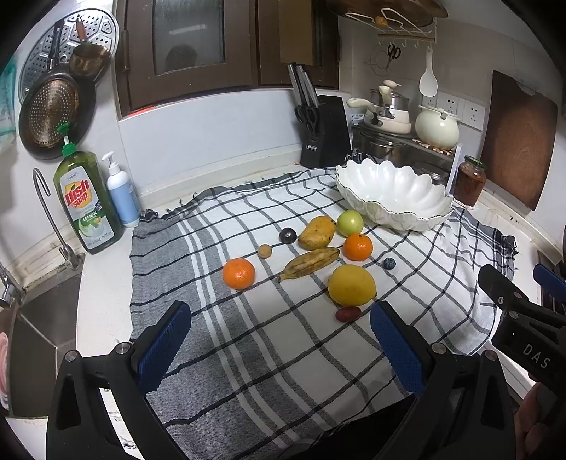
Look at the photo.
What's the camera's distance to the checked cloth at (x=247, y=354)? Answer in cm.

22.5 cm

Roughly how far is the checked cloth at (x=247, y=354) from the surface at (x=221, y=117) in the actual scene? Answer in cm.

53.9 cm

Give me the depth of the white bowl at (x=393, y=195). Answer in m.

0.505 m

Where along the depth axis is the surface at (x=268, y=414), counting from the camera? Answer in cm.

16.9 cm

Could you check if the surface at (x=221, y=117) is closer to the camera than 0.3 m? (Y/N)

N

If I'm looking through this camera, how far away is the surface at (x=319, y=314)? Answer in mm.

266 mm

